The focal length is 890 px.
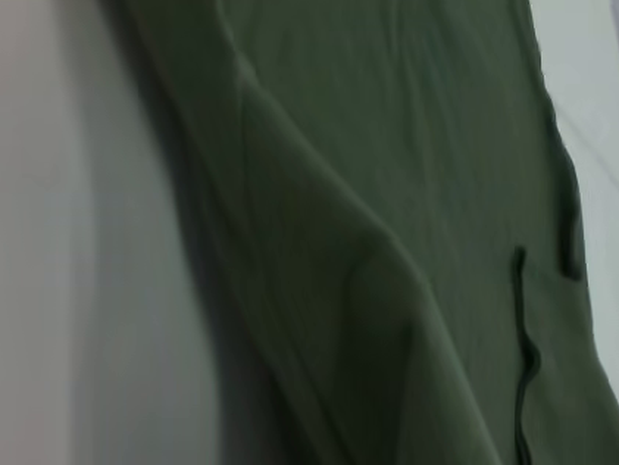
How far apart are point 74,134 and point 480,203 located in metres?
0.287

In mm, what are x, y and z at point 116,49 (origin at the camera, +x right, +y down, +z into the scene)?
(-56, -54, 267)

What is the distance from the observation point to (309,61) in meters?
0.363

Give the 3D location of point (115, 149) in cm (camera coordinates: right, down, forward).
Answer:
(-5.5, -2.3, 25.4)

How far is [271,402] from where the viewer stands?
285 mm

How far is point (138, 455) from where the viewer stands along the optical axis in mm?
228

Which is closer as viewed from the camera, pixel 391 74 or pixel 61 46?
pixel 61 46

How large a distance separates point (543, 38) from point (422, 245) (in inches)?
15.02

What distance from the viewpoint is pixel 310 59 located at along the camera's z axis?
0.364 m

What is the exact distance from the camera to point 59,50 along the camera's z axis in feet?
0.808

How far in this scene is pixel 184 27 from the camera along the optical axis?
0.893 feet

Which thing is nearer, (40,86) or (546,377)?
(40,86)

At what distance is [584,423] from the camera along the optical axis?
20.23 inches

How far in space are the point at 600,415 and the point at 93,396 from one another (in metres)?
0.387

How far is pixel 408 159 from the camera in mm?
419

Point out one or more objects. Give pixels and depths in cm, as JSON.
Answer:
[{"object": "cloth", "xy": [416, 205], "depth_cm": 41.4}]

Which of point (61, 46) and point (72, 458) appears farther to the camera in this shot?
point (61, 46)

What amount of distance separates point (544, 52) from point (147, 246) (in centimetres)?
53.6
